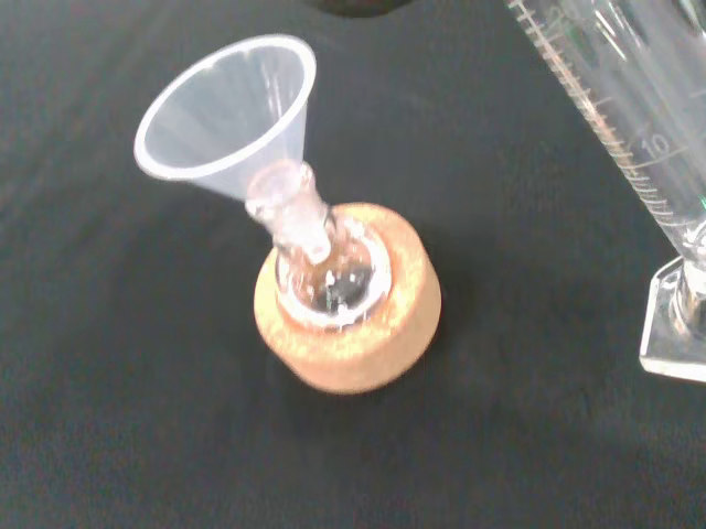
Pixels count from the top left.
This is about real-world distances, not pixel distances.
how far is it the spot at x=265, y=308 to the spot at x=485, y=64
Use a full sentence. A straight line from the spot at x=265, y=308 to the spot at x=485, y=64 would be 7 inches long.
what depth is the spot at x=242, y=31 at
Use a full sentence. Along the camera's viewing axis, the spot at x=242, y=31 is 19 inches out.
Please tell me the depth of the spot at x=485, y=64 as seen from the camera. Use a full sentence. Seen from the camera, the spot at x=485, y=64 lies at a depth of 15 inches.
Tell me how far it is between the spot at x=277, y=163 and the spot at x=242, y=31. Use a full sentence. In the real scene, the spot at x=277, y=163 and the spot at x=242, y=31 are separated by 11 inches, point to point.
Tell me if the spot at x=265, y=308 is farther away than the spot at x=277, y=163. Yes.
